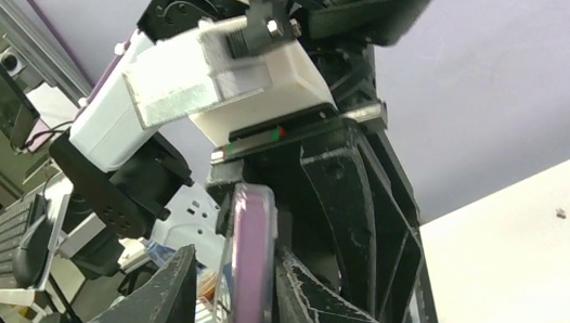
Weighing the spot at x=10, y=8 against the spot at x=331, y=72 for camera distance, the nearer is the spot at x=331, y=72.
The spot at x=328, y=24 and the spot at x=61, y=209 sit about 50.4 centimetres from each other.
Comparing the spot at x=70, y=134 and the spot at x=387, y=195, the smaller distance from the camera belongs to the spot at x=387, y=195.
From the viewpoint of this photo, the spot at x=61, y=209 is 60.7 centimetres away.
From the lens, the spot at x=328, y=24 is about 24.8 centimetres away.
